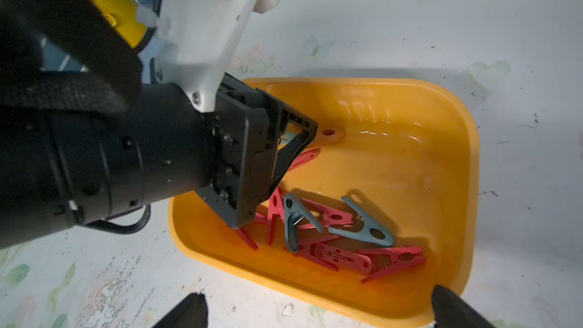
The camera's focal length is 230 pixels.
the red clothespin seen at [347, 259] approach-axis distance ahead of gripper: 3.5 inches
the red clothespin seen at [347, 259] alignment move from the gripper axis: 1.2 inches to the right, 2.9 inches down
